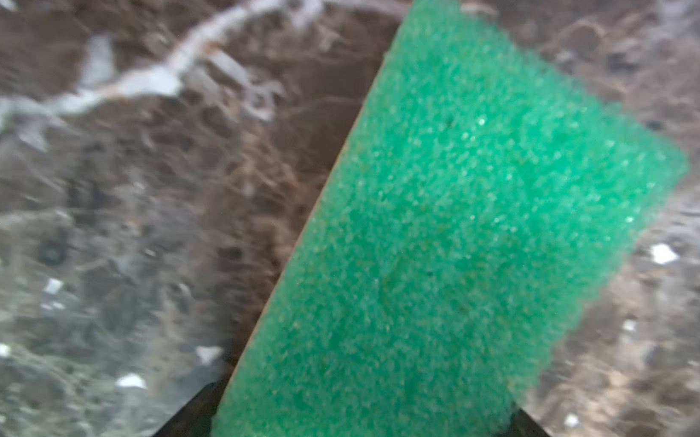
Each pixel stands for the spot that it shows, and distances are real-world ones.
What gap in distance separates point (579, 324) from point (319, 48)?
0.11 meters

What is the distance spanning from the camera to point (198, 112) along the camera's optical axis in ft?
0.27

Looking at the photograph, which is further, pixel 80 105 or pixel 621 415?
pixel 621 415

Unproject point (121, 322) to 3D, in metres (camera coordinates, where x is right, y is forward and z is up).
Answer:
(-0.073, 0.090, -0.031)

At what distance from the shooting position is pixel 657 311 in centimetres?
9.4

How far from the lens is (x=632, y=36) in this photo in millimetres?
81

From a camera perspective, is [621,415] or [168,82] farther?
[621,415]

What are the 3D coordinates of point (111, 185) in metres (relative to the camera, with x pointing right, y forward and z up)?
(-0.069, 0.083, 0.009)

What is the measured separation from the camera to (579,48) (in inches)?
3.18

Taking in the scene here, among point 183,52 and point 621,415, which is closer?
point 183,52

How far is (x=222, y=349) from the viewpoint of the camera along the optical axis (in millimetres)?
93

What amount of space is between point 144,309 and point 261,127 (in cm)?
6.6

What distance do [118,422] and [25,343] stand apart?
0.04 metres

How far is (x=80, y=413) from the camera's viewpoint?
0.10m

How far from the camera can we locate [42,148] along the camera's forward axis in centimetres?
8.1

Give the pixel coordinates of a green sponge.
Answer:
[453, 235]

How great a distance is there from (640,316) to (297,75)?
131mm

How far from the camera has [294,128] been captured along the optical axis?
0.08m
